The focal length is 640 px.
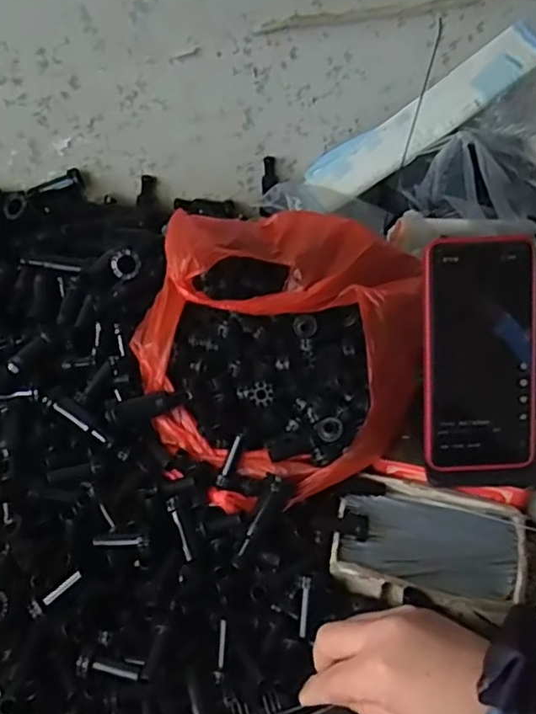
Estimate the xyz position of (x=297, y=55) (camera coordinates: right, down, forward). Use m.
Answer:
(0.030, -0.316, 0.665)

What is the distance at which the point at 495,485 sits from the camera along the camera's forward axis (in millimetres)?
465

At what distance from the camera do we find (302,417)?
49.0 cm

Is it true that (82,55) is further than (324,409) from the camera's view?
Yes

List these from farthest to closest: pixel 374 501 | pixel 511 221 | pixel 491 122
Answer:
pixel 491 122 > pixel 511 221 > pixel 374 501

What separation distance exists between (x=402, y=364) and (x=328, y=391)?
6.7 cm

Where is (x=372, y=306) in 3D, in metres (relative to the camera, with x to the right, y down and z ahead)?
(0.078, -0.038, 0.479)

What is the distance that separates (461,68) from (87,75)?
41.9 cm

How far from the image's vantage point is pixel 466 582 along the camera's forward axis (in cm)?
43.3

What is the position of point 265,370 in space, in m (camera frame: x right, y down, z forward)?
(-0.002, 0.010, 0.498)

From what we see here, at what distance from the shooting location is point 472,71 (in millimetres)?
719

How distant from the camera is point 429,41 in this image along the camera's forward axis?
71.2 cm

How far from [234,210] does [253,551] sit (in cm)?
42.7

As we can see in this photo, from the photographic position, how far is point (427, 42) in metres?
0.714

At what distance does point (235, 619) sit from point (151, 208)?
459mm

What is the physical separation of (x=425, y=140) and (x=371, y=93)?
84mm

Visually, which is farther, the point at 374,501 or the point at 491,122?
the point at 491,122

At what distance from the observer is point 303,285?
0.505m

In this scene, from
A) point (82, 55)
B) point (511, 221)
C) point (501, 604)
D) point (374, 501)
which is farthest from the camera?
point (511, 221)

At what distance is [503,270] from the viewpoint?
44.0 cm

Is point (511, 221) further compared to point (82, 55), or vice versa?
point (511, 221)

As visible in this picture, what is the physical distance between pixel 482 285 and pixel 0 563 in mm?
370

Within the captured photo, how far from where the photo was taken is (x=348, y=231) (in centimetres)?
54.0
